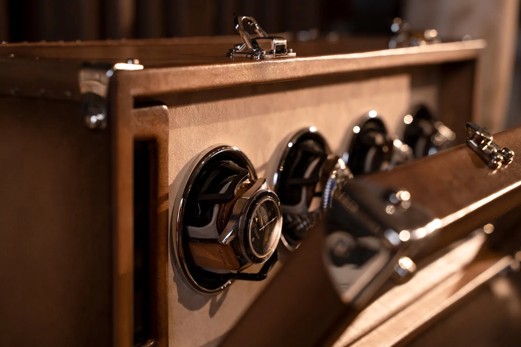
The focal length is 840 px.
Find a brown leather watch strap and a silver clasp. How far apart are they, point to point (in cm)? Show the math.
Brown leather watch strap: at (214, 255), depth: about 47.5 cm
Silver clasp: at (258, 42), depth: about 52.4 cm
Gap in the image plane: about 13.0 cm
Depth gap = 52.4 - 47.5 = 4.9 cm
Straight-line distance = sqrt(gap in the image plane^2 + depth gap^2) = sqrt(13.0^2 + 4.9^2) = 13.9 cm
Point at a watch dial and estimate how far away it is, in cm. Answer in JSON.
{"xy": [264, 228], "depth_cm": 48.5}
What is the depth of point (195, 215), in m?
0.48
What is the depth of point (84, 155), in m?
0.42
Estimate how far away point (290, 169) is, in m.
0.57
